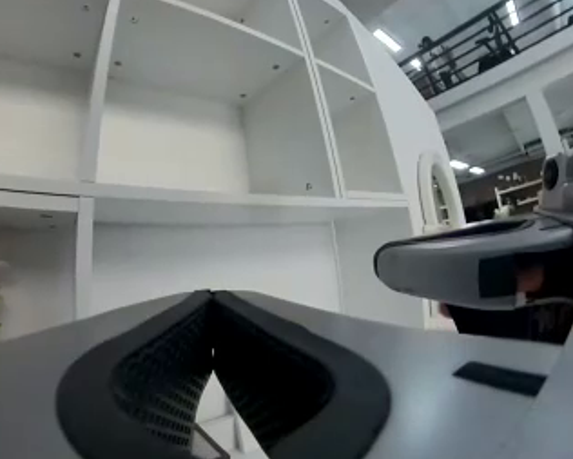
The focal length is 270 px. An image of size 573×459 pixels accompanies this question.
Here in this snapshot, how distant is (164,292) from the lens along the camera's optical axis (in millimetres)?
482

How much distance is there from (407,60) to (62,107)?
485.0 cm

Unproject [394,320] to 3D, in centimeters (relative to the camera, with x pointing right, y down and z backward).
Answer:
(28.6, 24.2, -75.0)

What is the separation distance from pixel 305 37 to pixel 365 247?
0.559m

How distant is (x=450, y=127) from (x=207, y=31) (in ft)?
13.445

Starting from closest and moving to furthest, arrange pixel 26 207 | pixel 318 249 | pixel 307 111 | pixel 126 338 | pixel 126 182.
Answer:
pixel 126 338 → pixel 26 207 → pixel 126 182 → pixel 307 111 → pixel 318 249

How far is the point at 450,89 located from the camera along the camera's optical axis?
337.6cm

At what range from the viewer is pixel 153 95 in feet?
1.641

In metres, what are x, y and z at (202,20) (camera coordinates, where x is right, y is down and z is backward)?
(-0.124, -0.342, -0.351)

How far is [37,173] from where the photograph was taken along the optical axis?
334mm

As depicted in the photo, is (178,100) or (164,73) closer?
(164,73)

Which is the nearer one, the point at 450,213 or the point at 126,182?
the point at 126,182

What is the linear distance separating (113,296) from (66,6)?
49.7 centimetres

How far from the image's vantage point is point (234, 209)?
0.399 metres

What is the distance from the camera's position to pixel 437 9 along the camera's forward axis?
4.005m

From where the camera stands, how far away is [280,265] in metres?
0.688

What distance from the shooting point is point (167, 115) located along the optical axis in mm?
523

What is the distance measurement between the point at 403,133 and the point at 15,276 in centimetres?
172.5

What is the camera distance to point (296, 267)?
0.727 m

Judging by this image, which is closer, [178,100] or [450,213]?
[178,100]

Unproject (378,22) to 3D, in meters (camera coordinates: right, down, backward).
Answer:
(1.988, -3.737, -4.358)

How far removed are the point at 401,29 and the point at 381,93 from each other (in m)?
4.705

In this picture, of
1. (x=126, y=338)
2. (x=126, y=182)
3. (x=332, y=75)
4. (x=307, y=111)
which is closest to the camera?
(x=126, y=338)
